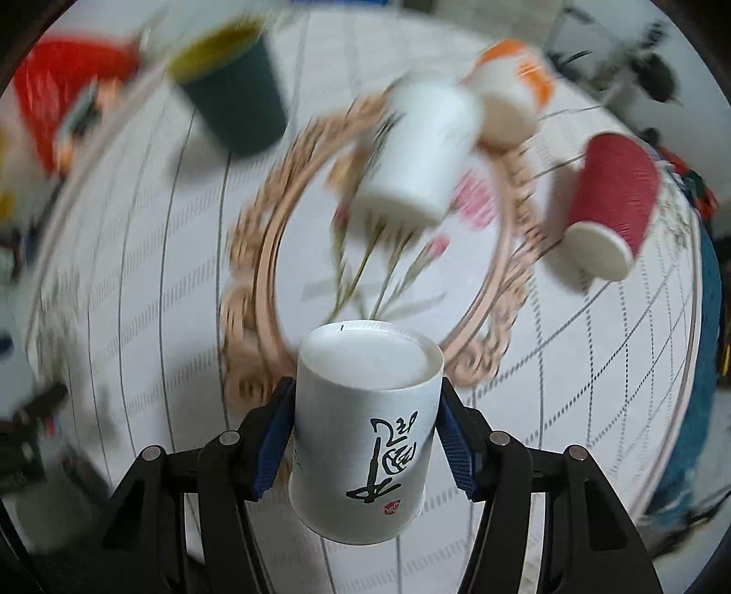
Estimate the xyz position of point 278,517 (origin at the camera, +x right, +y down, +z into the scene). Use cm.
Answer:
(-7.5, 18.6, 19.4)

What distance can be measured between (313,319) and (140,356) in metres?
0.189

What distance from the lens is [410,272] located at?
0.220 meters

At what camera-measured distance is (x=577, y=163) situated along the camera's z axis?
0.793ft

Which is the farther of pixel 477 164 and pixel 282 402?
pixel 477 164

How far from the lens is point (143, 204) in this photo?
0.784ft

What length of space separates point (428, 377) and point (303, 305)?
0.486 ft

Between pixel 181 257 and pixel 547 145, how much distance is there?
0.428m

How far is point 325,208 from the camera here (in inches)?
8.98

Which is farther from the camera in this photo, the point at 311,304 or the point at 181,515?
the point at 311,304

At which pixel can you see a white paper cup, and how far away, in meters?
(365,433), 0.083 meters

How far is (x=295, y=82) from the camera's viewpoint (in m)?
0.260

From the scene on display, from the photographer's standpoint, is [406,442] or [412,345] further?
[412,345]

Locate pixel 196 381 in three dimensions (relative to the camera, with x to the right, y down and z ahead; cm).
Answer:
(-14.5, 6.2, 21.2)

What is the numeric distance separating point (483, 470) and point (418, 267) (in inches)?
6.87

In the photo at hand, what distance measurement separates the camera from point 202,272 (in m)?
0.226

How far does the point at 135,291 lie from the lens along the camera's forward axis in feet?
0.737

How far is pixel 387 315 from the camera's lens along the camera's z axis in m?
0.216
